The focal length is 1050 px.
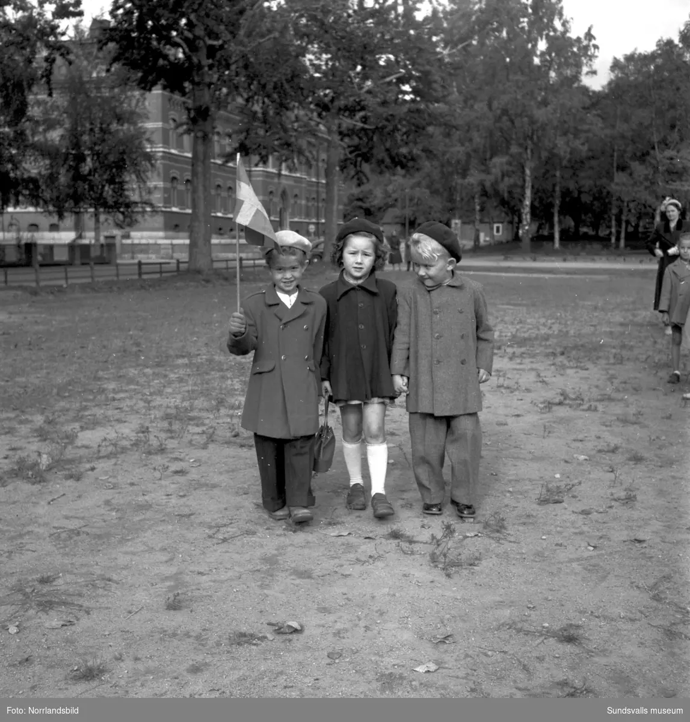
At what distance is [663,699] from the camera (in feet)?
11.8

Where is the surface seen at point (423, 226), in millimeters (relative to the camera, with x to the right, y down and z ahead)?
(439, -750, 5840)

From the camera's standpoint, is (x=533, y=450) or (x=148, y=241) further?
(x=148, y=241)

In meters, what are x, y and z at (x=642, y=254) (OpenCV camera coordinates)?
(18.68, -6.67, 65.81)

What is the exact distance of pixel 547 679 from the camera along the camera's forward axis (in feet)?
12.3

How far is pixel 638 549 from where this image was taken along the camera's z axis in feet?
17.7

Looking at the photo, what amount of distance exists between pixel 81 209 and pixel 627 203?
44.5 meters

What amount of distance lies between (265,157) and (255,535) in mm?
25027

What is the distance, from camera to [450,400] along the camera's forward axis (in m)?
5.78

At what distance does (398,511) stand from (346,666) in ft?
7.66

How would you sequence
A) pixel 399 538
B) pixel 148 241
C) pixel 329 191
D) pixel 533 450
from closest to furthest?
pixel 399 538 → pixel 533 450 → pixel 329 191 → pixel 148 241

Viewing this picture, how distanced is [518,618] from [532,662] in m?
0.48

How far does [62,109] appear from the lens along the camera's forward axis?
35.2 metres

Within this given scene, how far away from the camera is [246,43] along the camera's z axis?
27547 millimetres

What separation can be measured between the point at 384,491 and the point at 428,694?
97.5 inches

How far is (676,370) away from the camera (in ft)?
36.8

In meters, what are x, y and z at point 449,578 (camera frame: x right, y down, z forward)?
(0.49, 1.02, 4.90)

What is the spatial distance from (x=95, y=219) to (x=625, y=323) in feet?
92.6

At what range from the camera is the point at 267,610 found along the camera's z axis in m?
4.46

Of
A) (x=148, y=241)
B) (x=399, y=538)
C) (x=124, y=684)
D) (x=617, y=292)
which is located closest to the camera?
(x=124, y=684)

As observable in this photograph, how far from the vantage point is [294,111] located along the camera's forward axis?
101 feet

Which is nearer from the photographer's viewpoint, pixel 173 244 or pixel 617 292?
pixel 617 292

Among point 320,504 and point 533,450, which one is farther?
point 533,450
